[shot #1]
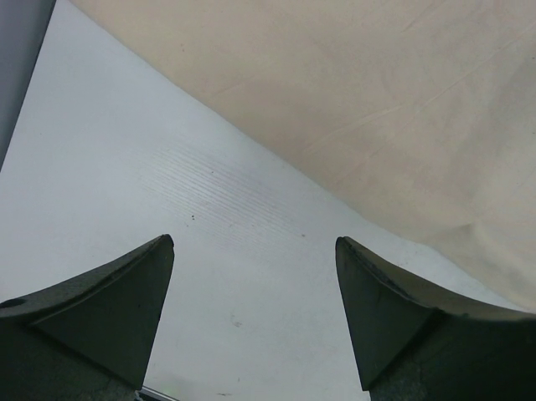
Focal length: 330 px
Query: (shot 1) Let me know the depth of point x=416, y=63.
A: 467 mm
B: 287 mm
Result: B
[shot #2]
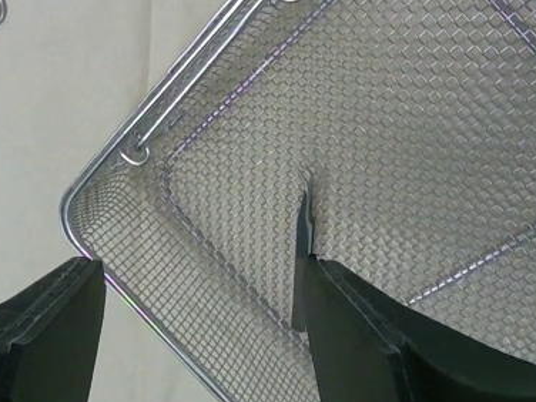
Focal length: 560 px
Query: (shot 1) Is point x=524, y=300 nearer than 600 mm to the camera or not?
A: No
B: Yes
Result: B
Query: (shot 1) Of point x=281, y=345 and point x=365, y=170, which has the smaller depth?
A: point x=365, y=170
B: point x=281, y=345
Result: A
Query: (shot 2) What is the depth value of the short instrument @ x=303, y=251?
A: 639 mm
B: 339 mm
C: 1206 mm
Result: B
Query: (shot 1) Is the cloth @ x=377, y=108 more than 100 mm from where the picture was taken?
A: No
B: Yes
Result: B
